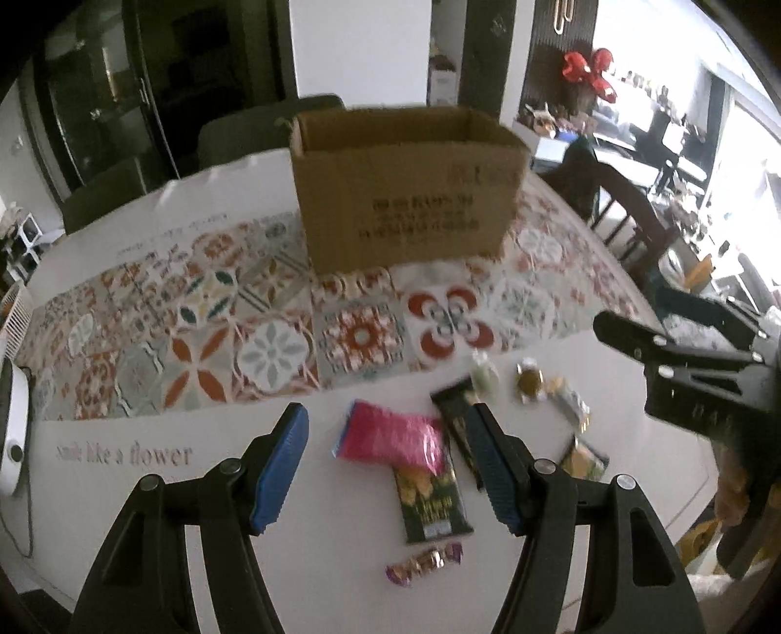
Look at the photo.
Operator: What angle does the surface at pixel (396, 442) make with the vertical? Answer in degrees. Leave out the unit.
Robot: 79
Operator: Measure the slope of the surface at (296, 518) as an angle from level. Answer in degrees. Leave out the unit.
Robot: 0
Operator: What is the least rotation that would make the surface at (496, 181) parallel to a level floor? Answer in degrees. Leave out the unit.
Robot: 89
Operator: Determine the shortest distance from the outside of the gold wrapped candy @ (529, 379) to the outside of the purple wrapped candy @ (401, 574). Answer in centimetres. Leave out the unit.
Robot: 13.8
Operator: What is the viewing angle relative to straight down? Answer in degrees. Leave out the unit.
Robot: 36
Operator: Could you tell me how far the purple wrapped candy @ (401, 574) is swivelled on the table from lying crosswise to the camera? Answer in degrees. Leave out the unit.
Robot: 25
